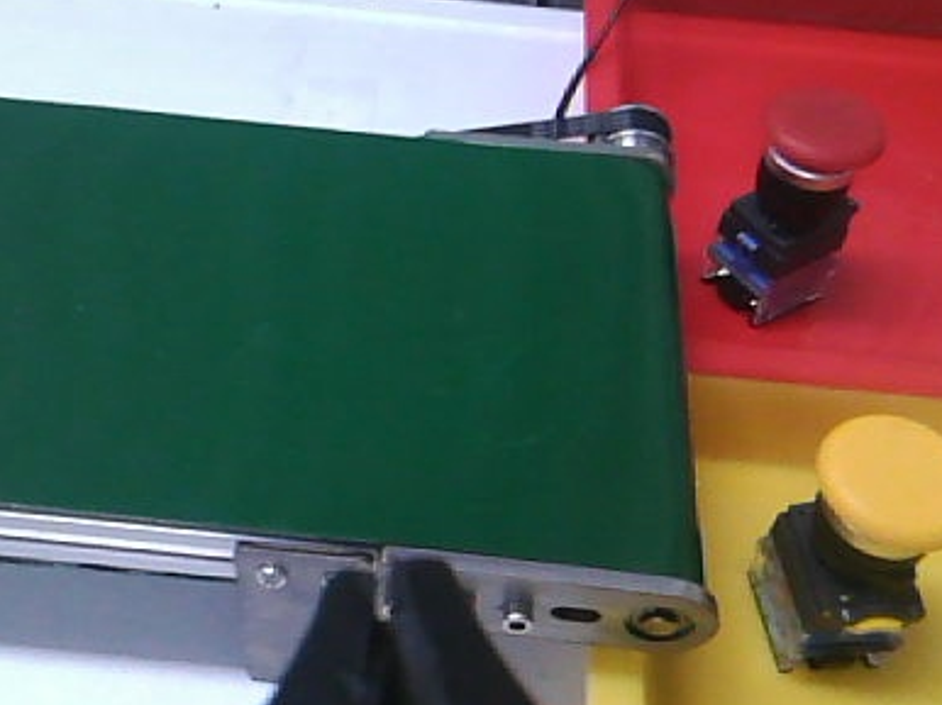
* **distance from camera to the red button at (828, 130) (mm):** 369
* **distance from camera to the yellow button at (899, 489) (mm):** 286
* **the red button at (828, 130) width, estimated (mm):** 34
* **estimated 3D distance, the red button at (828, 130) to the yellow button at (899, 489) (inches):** 5.1
